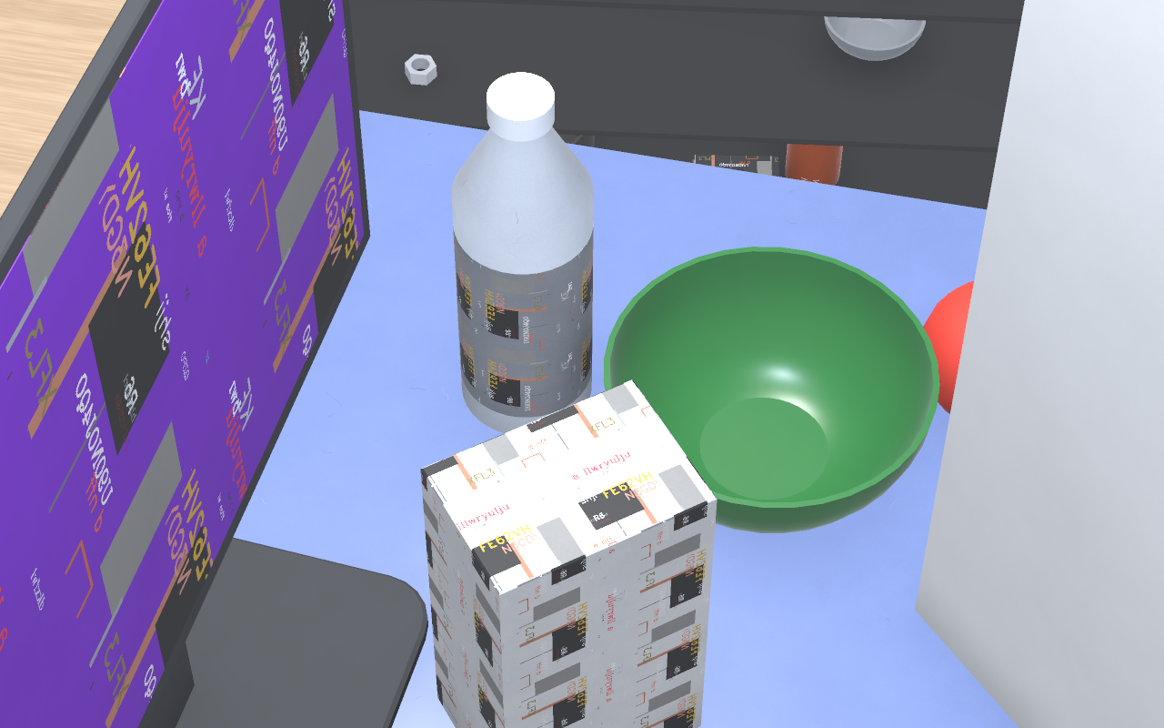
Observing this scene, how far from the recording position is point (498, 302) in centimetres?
120.9

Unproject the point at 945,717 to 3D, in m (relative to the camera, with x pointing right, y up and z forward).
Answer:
(0.164, -0.160, 1.183)

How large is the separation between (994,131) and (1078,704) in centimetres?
130.8

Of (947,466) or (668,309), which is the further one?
(668,309)

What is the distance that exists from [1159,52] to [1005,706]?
16.02 inches

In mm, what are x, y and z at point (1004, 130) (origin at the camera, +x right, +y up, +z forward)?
(157, 87, 972)

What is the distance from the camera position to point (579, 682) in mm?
1096

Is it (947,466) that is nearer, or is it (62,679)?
(62,679)

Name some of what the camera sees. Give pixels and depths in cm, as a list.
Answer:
- box (571,572): 103.1 cm

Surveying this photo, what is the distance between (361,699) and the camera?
1.18 m

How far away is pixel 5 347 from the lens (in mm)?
858

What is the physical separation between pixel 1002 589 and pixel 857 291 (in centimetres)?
19.9

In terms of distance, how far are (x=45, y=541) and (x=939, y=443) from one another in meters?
0.51

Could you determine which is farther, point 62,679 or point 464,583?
point 464,583

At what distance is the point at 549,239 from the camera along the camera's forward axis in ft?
3.86

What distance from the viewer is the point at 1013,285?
3.330 ft

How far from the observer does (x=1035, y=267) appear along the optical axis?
995 mm

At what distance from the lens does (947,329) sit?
125.2 centimetres
